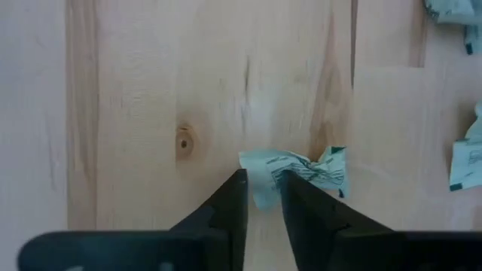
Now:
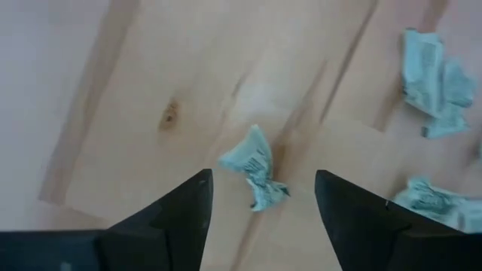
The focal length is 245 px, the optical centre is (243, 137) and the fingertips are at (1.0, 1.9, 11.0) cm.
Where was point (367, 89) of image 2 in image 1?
[388, 25]
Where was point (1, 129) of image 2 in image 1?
out of view
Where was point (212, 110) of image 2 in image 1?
[228, 116]
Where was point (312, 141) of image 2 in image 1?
[351, 109]
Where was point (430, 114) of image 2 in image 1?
[470, 23]
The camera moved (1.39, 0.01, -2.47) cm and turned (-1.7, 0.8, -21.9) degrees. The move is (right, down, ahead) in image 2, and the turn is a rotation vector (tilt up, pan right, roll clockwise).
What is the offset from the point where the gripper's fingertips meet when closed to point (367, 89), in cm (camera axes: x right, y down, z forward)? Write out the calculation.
In image 1: (388, 25)
Lens distortion: small
With the camera's turn undone = (388, 25) rotated by (1.7, -0.8, 21.9) degrees = (418, 79)
Shift in x = 418 - 367 = 51 px
Pixels from centre = 418 - 243 = 175 px
Depth = (focal length × move right - pixels from centre × move ahead) / shift = (245 × 1.39 - 175 × (-2.47)) / 51 = (340.55 - (-432.25)) / 51 = 772.8 / 51 = 15.2 cm
Right of the camera = (x - centre x) × depth / focal length = (367 - 243) × 15.2 / 245 = 7.7 cm
Down from the camera = (y - centre y) × depth / focal length = (89 - 137) × 15.2 / 245 = -3.0 cm
From the fingertips = (right, down, depth) - fingertips = (7.7, -3.0, 15.2) - (1.0, 1.9, 11.0) = (6.7, -4.9, 4.2) cm
Is that point where the fingertips would close? no
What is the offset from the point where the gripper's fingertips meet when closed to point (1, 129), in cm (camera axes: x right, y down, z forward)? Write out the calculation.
In image 1: out of view, so can't triangulate
Depth by eye ≈ 12.0 cm
Right of the camera = (x - centre x) × depth / focal length = (1 - 243) × 12.0 / 245 = -11.9 cm
Down from the camera = (y - centre y) × depth / focal length = (129 - 137) × 12.0 / 245 = -0.4 cm
From the fingertips = (right, down, depth) - fingertips = (-11.9, -0.4, 12.0) - (1.0, 1.9, 11.0) = (-12.9, -2.3, 1.0) cm
Is that point where the fingertips would close? no
